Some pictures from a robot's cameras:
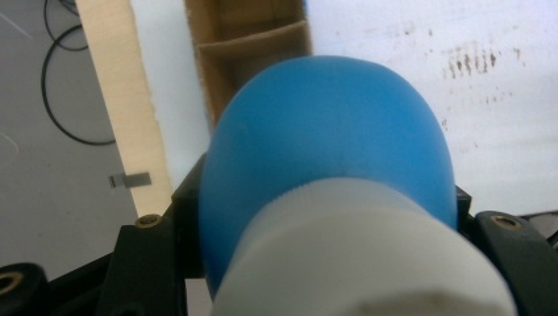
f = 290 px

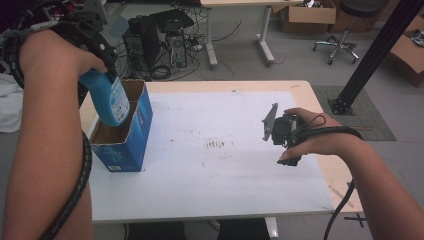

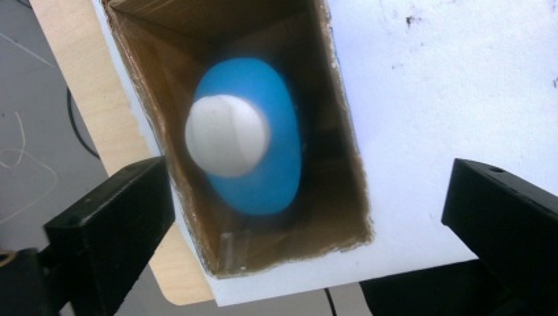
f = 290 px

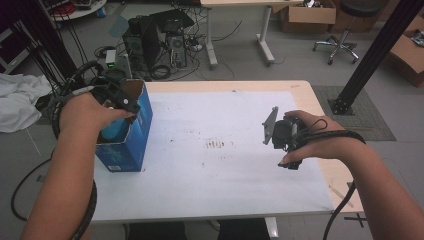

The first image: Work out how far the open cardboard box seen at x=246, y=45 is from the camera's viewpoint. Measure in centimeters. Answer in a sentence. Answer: The open cardboard box seen at x=246, y=45 is at a depth of 26.8cm.
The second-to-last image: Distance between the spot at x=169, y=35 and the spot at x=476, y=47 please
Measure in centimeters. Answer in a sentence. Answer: Between the spot at x=169, y=35 and the spot at x=476, y=47, the distance is 26.3cm.
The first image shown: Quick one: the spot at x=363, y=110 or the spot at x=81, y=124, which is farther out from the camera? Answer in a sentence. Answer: Of the spot at x=81, y=124 and the spot at x=363, y=110, the more remote from the camera is the spot at x=81, y=124.
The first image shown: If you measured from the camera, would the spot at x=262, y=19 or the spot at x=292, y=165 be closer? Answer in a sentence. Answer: Looking at the spot at x=262, y=19 and the spot at x=292, y=165, what sits nearer the lens is the spot at x=292, y=165.
